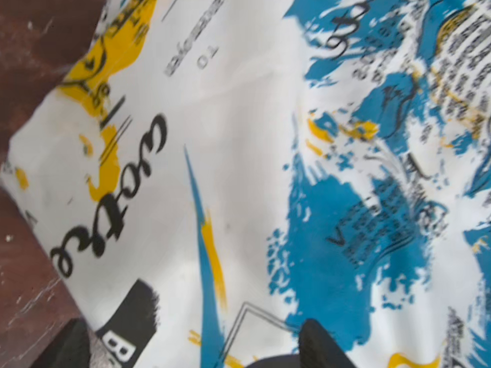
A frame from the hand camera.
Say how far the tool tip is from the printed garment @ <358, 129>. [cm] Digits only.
11.4
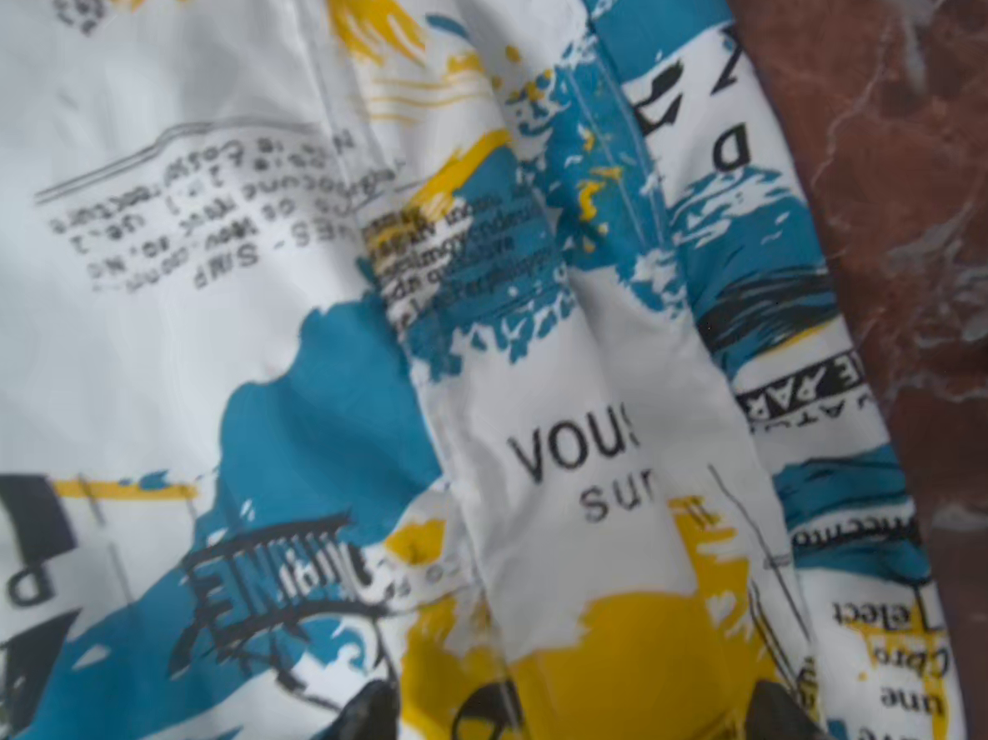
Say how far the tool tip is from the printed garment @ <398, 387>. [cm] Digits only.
5.9
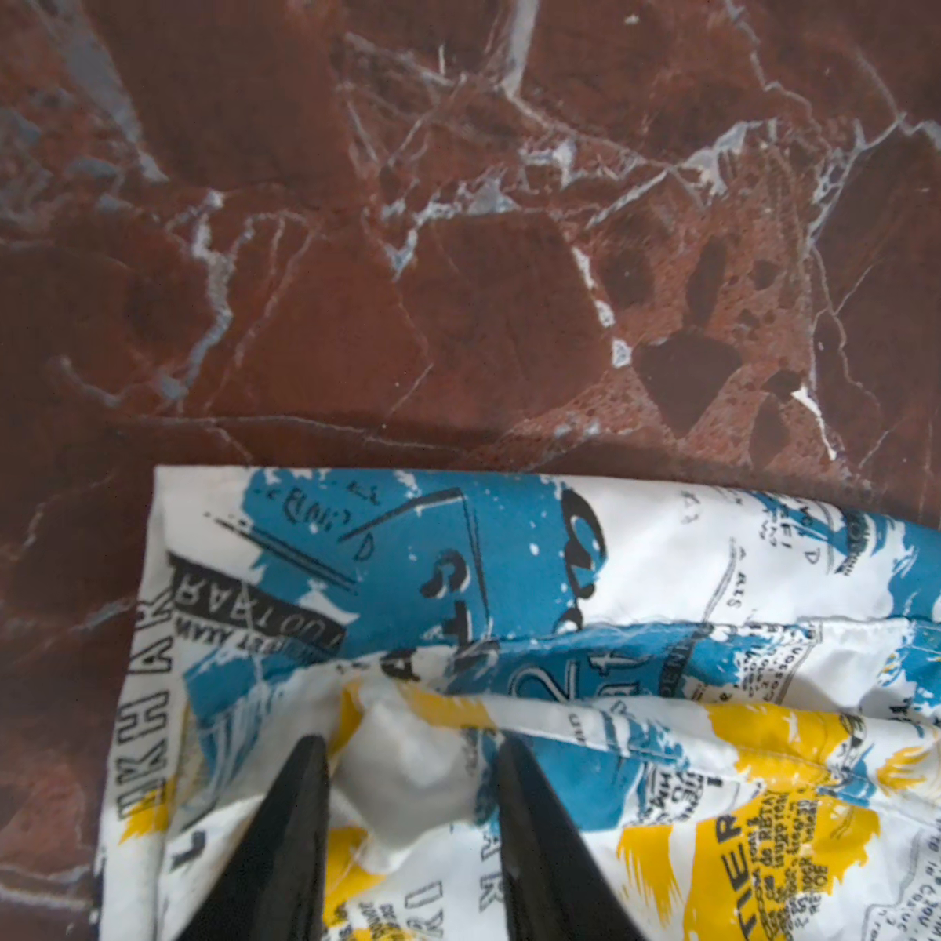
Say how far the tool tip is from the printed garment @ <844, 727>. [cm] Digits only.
13.5
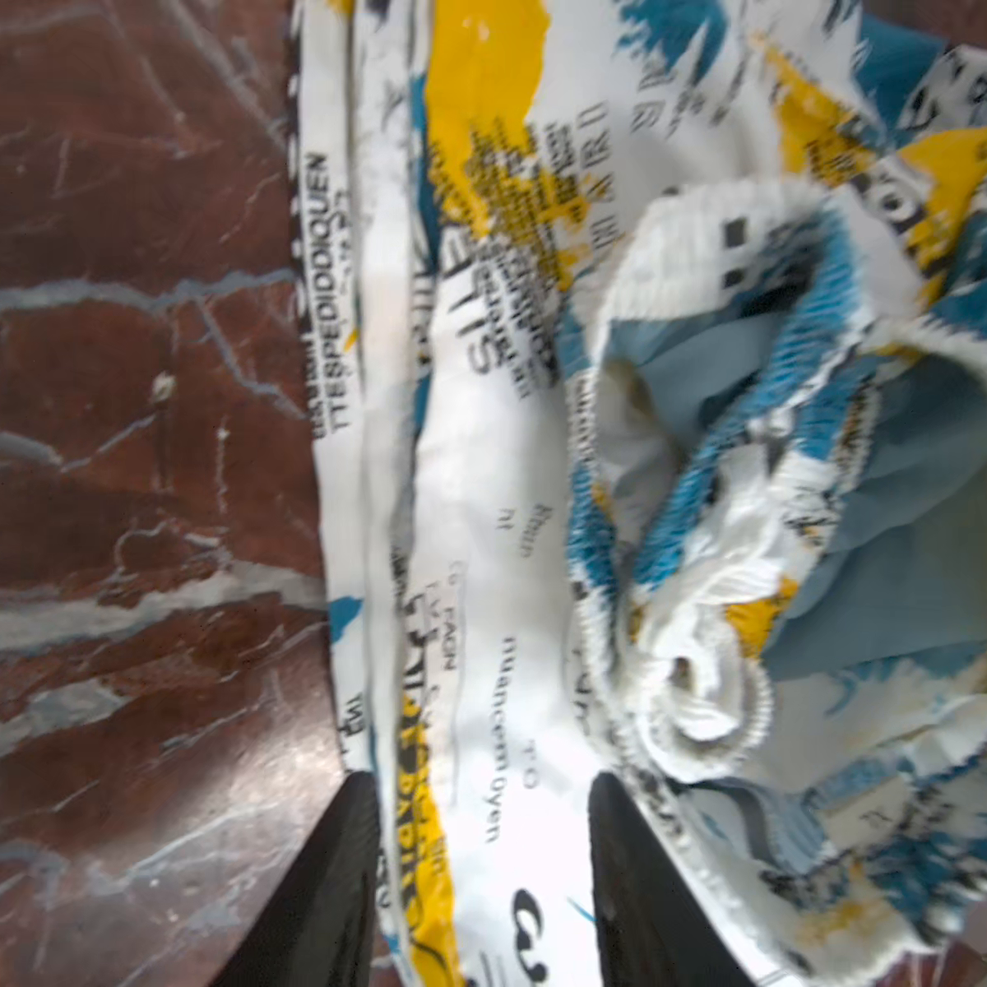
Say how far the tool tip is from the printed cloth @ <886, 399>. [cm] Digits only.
14.4
